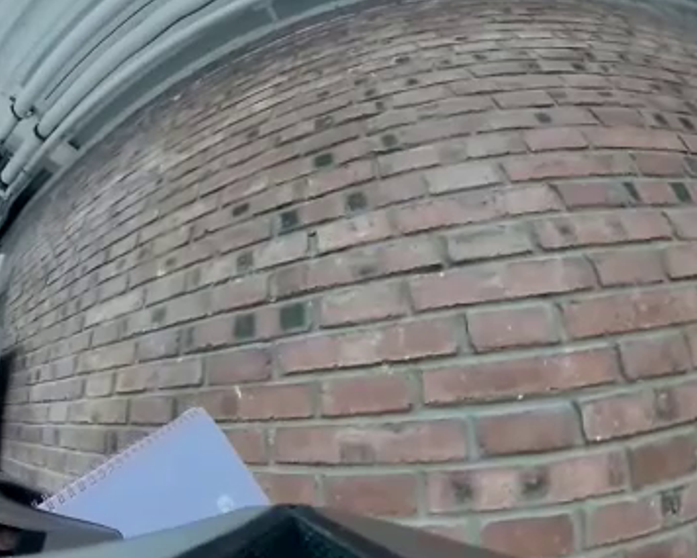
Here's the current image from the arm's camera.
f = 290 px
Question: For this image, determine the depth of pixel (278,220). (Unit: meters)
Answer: 0.497 meters

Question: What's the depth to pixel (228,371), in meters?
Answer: 0.388 meters

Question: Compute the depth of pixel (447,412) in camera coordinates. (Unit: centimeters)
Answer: 30.3 centimeters

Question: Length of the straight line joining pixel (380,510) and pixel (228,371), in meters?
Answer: 0.279 meters

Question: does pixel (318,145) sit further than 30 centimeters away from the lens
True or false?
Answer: true

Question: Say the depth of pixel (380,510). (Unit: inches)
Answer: 10.3 inches

